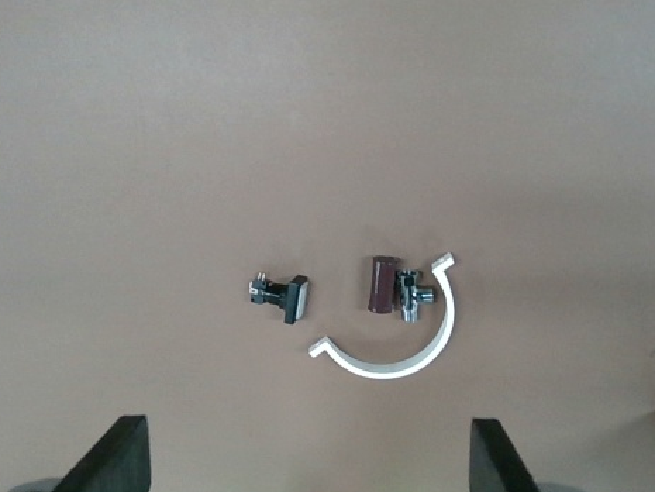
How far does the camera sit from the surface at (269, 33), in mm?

576

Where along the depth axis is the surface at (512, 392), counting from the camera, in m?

0.649

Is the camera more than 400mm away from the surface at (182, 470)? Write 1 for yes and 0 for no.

1

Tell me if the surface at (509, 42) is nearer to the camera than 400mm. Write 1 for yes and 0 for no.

0

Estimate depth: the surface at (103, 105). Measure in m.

0.608

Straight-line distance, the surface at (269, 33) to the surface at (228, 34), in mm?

44

